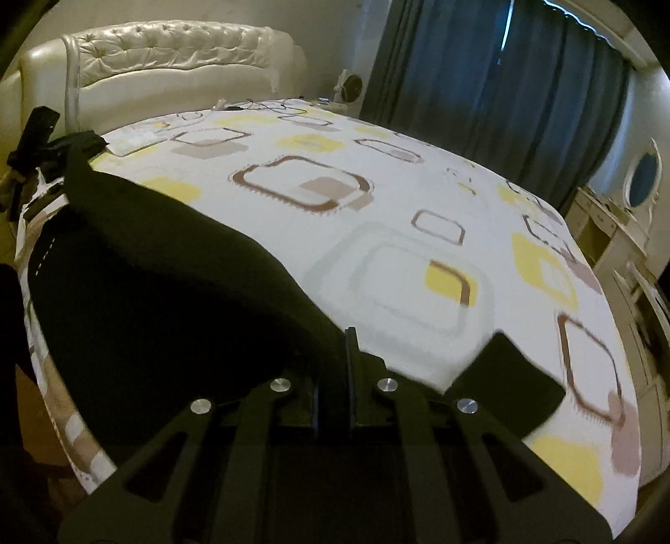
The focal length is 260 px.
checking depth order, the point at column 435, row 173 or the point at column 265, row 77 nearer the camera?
The point at column 435, row 173.
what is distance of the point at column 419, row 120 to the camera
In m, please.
2.457 m.
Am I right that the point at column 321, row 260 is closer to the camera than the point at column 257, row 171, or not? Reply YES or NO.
YES.
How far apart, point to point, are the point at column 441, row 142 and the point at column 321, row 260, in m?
2.845 m.
